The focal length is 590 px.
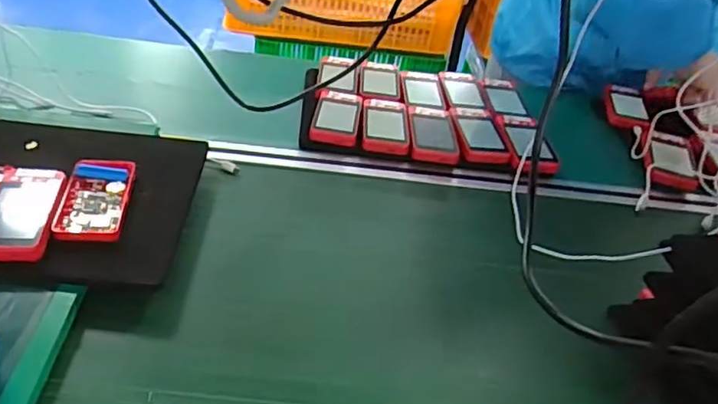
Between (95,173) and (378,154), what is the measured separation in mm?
377

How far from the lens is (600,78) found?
1.205 m

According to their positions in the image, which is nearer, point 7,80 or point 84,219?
point 84,219

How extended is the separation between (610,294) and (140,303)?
48.2 centimetres

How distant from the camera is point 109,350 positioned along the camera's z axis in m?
0.500

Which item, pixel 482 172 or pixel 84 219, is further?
pixel 482 172

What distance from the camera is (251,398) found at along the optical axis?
0.480 m

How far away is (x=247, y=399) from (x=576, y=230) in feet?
1.905

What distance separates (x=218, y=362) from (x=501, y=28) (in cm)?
85.8

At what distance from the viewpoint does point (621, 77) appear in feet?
3.872

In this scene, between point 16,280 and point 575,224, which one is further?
point 575,224

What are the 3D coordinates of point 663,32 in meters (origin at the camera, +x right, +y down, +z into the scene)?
(0.408, -0.227, 0.858)

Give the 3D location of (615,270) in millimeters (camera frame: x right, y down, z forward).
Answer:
(263, 73, 634)

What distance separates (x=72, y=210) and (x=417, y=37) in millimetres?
1539

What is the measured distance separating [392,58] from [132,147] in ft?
4.758

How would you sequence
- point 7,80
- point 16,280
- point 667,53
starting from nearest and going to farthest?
point 16,280
point 7,80
point 667,53

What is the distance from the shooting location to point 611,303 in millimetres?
649

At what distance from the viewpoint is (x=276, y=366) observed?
541mm

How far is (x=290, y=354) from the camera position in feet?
1.847

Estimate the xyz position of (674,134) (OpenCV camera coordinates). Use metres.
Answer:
(0.471, -0.099, 0.945)

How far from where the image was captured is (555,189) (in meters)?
0.922

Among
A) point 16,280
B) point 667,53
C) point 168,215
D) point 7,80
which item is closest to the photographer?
point 16,280

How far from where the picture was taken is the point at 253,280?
615 mm
